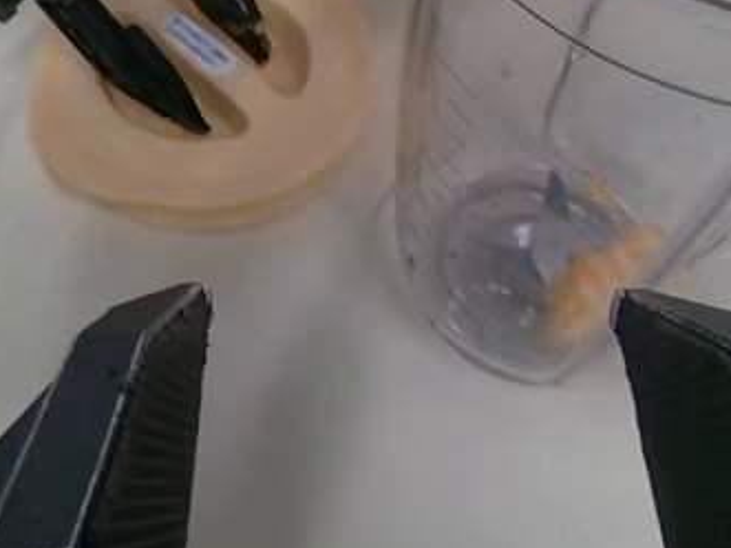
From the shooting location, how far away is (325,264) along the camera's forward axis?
31.6 cm

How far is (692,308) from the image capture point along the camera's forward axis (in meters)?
0.09

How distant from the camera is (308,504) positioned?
0.890ft

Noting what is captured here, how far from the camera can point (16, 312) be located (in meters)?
0.29

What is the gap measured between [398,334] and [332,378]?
0.03 metres

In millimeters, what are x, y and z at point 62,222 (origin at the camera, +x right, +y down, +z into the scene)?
(-110, -19, 310)

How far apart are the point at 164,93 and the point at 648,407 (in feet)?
0.86

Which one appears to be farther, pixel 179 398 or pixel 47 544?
pixel 179 398

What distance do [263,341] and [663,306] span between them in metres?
0.22

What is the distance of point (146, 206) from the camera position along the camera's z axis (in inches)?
11.96

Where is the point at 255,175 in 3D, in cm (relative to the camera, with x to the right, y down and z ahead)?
(-4.1, -3.6, 32.1)

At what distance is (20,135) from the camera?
1.073ft

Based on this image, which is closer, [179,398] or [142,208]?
[179,398]

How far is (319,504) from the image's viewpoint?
272 mm

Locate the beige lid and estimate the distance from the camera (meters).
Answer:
(310,85), 0.347 meters

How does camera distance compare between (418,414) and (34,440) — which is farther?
(418,414)

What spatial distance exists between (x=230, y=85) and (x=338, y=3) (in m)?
0.07

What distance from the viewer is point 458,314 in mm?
291
